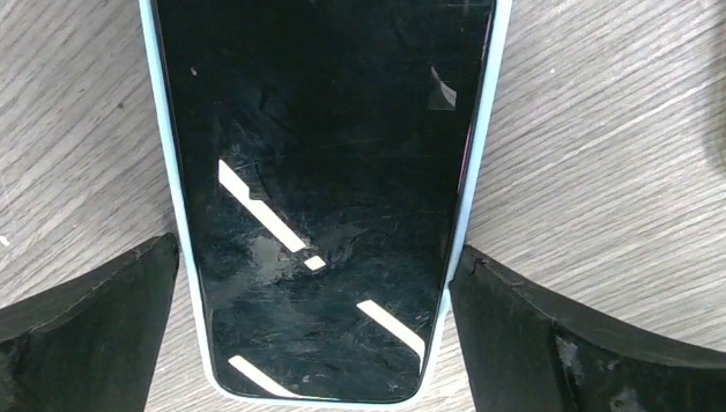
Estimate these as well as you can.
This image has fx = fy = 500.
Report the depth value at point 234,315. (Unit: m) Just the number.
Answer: 0.154
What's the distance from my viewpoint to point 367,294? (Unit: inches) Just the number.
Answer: 5.9
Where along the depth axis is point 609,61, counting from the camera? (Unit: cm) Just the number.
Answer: 12.2
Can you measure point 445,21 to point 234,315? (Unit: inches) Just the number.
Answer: 4.1
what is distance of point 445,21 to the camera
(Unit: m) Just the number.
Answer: 0.105
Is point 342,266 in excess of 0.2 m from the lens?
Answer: No.
